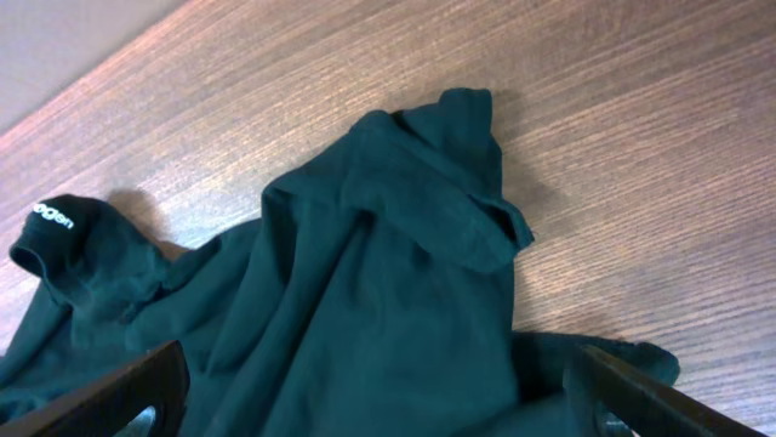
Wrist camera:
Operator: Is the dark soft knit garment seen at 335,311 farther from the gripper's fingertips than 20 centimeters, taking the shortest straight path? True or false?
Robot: false
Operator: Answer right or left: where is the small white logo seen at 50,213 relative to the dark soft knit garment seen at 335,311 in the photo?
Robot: left
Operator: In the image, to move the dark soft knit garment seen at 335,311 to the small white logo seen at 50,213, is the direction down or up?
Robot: up
